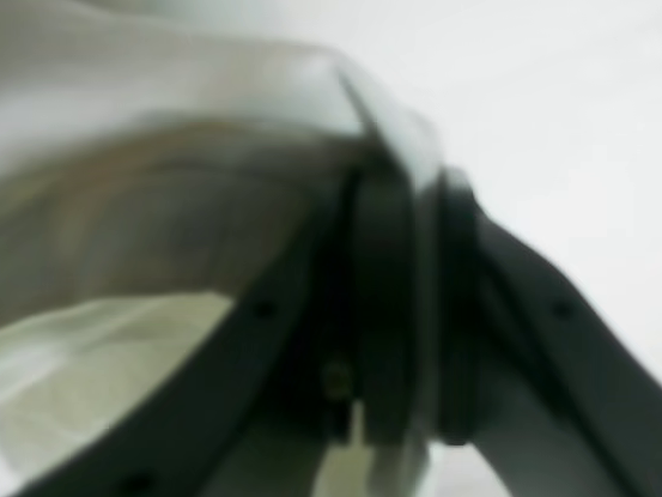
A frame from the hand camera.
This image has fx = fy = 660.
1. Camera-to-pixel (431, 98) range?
approximately 23.3 inches
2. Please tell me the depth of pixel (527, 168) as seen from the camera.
approximately 23.2 inches
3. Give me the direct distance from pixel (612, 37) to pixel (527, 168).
approximately 5.3 inches
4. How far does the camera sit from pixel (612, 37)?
approximately 20.4 inches
